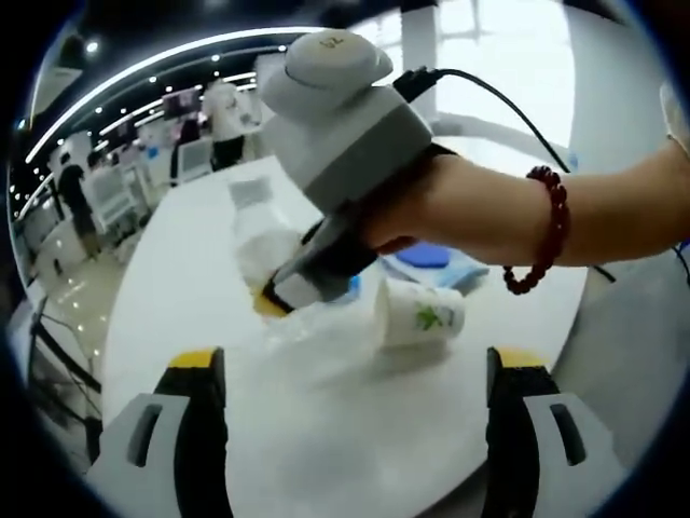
[INFO] the white paper cup at (417, 316) range from camera: 19.1 centimetres
[INFO] depth of the blue packet at (427, 256): 32.1 centimetres
[INFO] the blue packet at (427, 256) ↔ pixel (366, 401) distance: 21.7 centimetres
